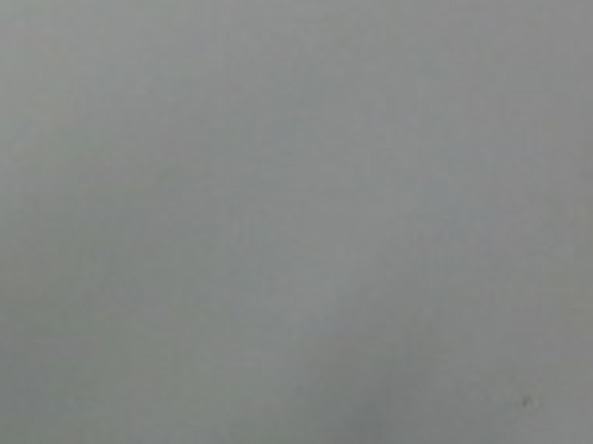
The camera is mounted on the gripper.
Is the point at (431, 399) nearer than 87 millimetres to the camera or not? Yes or no? No.
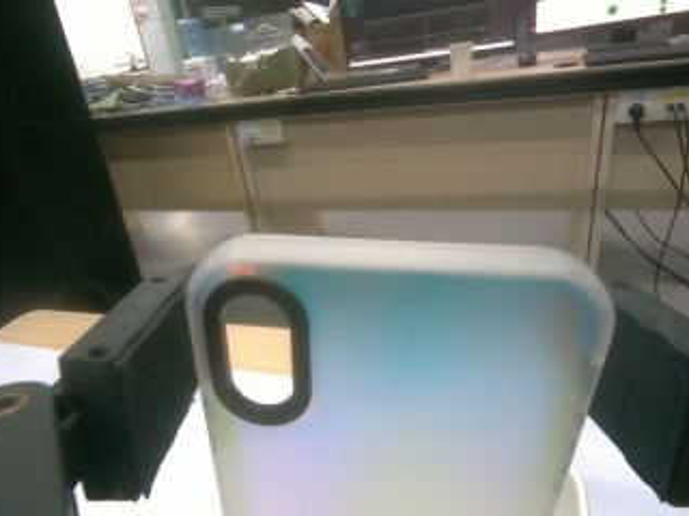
Is the point at (440, 35) nearer than 780 millimetres to the camera or not? Yes or no? No.
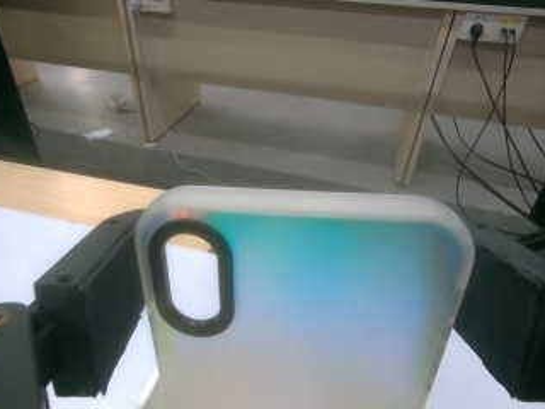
Is the point at (84, 84) nearer than 980 millimetres to the camera or not? Yes or no? No.
